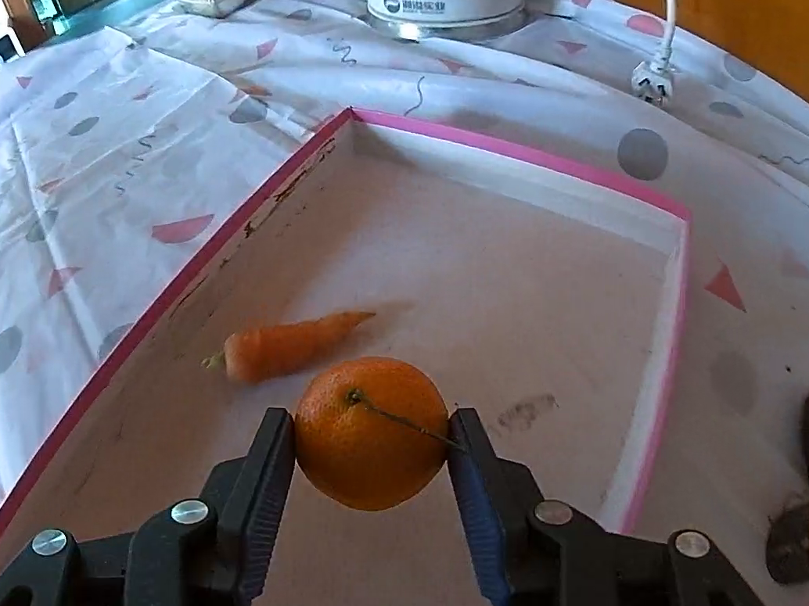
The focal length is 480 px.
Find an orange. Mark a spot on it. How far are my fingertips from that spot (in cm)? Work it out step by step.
Where the fingertips would meet: pixel (372, 424), depth ≈ 12.9 cm
Orange: pixel (368, 461), depth ≈ 10.5 cm
Ahead = object depth − fingertip depth = 10.5 − 12.9 = -2.4 cm
Right of the fingertips ≈ -0.1 cm
Down from the fingertips ≈ 0.2 cm
Distance = √(ahead² + right² + down²) = √((-2.4)² + (-0.1)² + 0.2²) = 2.4 cm
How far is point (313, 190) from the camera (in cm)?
24.8
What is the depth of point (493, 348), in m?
0.186
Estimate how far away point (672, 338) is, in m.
0.149
